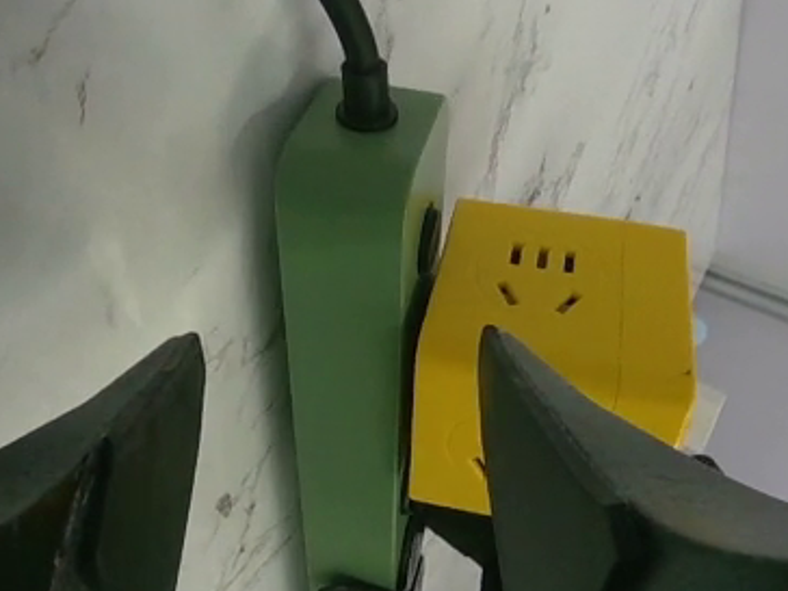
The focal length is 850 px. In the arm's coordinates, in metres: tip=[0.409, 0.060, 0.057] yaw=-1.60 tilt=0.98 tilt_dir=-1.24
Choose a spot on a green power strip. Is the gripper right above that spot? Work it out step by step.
Green power strip: at (356, 193)
Where the gripper would land: (144, 258)
Offset right in the picture ≈ 0.032 m
Offset up in the picture ≈ 0.009 m
Picture right, in the arm's axes = (cos(yaw), sin(yaw)) = (cos(-1.60), sin(-1.60)) = (-0.029, -1.000)
Picture up, in the arm's axes = (-sin(yaw), cos(yaw)) = (1.000, -0.029)
Move = offset right · picture right + offset up · picture up = 0.032 · (-0.029, -1.000) + 0.009 · (1.000, -0.029) = (0.008, -0.032) m
Target = tip + move = (0.409, 0.060) + (0.008, -0.032) = (0.417, 0.028) m
Length of the move = √(0.008² + (-0.032)²) = 0.033 m
Lined up (within 0.02 m)? 0.033 ≥ 0.02, so no
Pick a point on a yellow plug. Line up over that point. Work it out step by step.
Yellow plug: at (589, 291)
Where the gripper would land: (144, 258)
Offset right in the picture ≈ 0.071 m
Offset up in the picture ≈ -0.022 m
Picture right, in the arm's axes = (cos(yaw), sin(yaw)) = (cos(-1.60), sin(-1.60)) = (-0.029, -1.000)
Picture up, in the arm's axes = (-sin(yaw), cos(yaw)) = (1.000, -0.029)
Move = offset right · picture right + offset up · picture up = 0.071 · (-0.029, -1.000) + (-0.022) · (1.000, -0.029) = (-0.024, -0.070) m
Target = tip + move = (0.409, 0.060) + (-0.024, -0.070) = (0.385, -0.010) m
Length of the move = √((-0.024)² + (-0.070)²) = 0.074 m
Lined up to begin with (within 0.02 m)? 0.074 ≥ 0.02, so no
